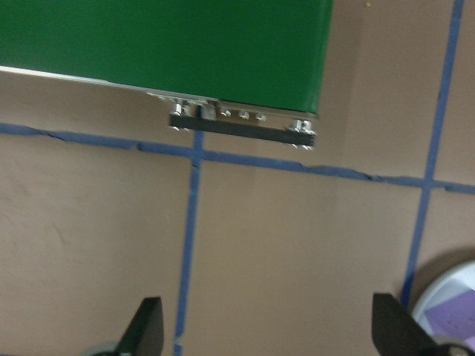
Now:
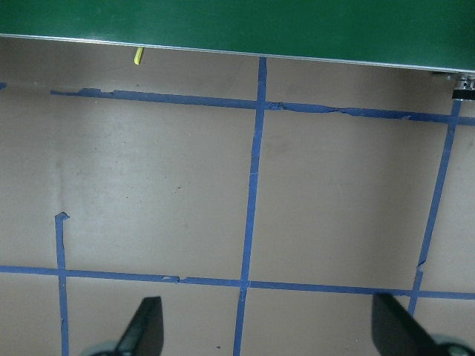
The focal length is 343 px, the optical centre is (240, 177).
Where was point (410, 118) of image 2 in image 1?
[140, 148]
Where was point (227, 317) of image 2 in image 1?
out of view
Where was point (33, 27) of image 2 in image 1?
out of view
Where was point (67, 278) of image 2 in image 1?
out of view
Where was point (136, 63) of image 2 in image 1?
out of view
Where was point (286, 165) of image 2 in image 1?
out of view
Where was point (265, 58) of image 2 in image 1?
out of view
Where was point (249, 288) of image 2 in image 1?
out of view
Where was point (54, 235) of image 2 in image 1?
out of view
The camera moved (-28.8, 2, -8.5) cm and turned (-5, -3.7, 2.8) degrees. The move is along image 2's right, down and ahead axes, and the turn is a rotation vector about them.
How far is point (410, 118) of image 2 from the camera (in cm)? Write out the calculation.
Same point in image 1: (140, 148)
Lens distortion: small
Without the rotation = (140, 148) rotated by (5, 3.7, -2.8) degrees = (161, 123)
Shift in x = 161 - 410 = -249 px
Pixels from centre = 161 - 240 = -79 px
Depth = (focal length * move right - pixels from centre * move ahead) / shift = (343 * (-28.8) - (-79) * (-8.5)) / (-249) = (-9878.4 - 671.5) / (-249) = -10549.9 / (-249) = 42.4 cm
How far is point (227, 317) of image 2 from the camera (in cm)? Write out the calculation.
Same point in image 1: out of view, so can't triangulate
Depth ≈ 48.7 cm
